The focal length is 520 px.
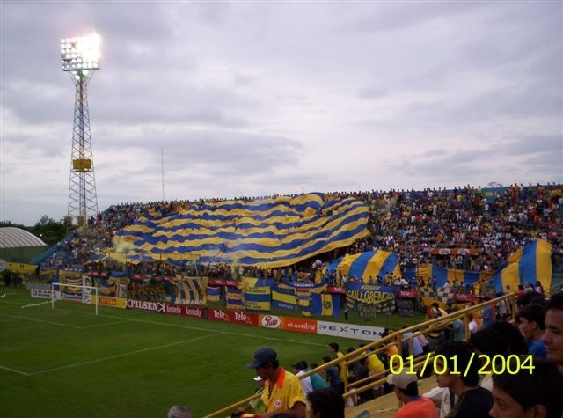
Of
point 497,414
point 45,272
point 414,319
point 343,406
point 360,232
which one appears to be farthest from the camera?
point 45,272

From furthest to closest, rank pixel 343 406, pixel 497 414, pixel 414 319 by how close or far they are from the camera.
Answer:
pixel 414 319
pixel 343 406
pixel 497 414

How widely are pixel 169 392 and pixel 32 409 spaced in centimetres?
365

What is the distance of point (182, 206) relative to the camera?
51625mm

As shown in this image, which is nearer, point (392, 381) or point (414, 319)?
point (392, 381)

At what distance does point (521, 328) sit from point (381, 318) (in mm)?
19501

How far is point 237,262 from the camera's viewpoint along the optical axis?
3859cm

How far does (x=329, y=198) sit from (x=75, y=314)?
21.0 m

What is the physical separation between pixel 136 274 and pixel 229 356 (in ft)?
62.2

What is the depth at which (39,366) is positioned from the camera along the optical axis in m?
18.8

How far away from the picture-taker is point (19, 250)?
185ft

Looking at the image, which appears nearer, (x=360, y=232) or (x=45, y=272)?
(x=360, y=232)

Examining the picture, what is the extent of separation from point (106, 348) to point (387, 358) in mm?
14044

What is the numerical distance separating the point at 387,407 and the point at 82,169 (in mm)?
54567

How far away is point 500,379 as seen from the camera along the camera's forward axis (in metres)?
2.75

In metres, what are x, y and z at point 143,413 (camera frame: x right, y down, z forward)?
(-3.63, 5.38, 13.67)

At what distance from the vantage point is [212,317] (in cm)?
2805

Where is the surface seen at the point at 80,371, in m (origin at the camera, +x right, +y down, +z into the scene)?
(-6.97, 5.64, 17.98)

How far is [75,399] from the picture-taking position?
14938mm

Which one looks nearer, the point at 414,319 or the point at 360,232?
the point at 414,319

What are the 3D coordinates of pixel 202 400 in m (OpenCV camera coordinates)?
(-2.20, 5.36, 14.49)

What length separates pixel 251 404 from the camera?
6086 millimetres

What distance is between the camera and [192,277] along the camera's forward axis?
32.0 m
